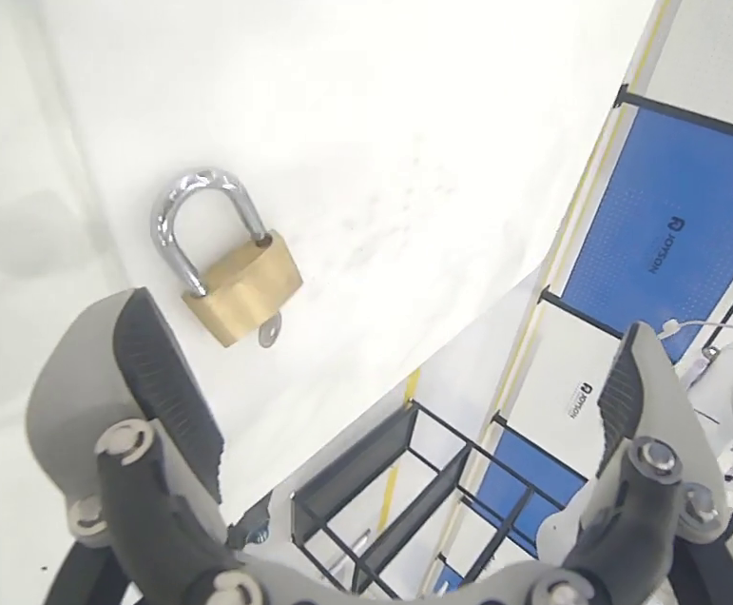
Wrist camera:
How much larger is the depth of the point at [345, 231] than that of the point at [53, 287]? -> The point at [345, 231] sits 93 mm further back.
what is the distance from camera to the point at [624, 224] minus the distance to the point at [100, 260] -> I'd say 2853 mm.
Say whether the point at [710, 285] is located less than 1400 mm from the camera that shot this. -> no
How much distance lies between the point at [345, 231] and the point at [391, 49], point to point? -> My estimate is 88 mm.
